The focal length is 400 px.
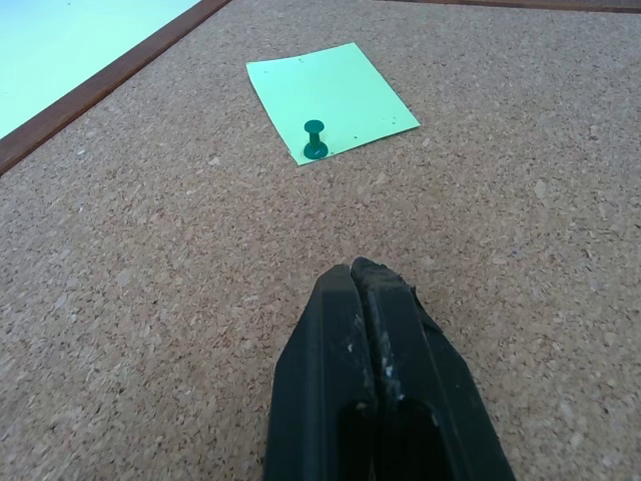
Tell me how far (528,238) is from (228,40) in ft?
0.609

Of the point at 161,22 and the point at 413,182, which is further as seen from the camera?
the point at 161,22

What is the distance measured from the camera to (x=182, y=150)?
15.2cm

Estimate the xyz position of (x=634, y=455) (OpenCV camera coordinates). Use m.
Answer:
(0.063, 0.042, 0.077)

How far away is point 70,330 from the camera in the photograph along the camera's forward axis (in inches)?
4.17

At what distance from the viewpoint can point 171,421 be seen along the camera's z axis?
0.292ft

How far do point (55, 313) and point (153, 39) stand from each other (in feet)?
0.575

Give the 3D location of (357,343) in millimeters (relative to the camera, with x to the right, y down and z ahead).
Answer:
(6, 16, 65)

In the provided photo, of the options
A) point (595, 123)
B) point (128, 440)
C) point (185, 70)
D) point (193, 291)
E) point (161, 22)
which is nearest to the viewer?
point (128, 440)

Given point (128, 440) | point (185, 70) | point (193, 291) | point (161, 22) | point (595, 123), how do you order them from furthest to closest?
point (161, 22), point (185, 70), point (595, 123), point (193, 291), point (128, 440)

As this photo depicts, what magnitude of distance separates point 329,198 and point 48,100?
172 mm

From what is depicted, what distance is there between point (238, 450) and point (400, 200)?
0.274 feet

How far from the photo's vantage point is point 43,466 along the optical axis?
0.085 m

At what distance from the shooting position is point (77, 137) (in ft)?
0.541

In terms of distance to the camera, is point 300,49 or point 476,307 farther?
point 300,49

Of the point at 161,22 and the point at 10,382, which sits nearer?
the point at 10,382

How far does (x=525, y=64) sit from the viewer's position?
0.561 ft

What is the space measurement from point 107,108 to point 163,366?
13.6 cm

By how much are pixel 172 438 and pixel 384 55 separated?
0.586 feet

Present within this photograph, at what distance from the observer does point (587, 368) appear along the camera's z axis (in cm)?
8.8

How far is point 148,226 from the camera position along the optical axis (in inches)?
5.03

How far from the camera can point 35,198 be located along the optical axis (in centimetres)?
14.2

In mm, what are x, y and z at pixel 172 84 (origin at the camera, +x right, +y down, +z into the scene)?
(-70, -77, 186)
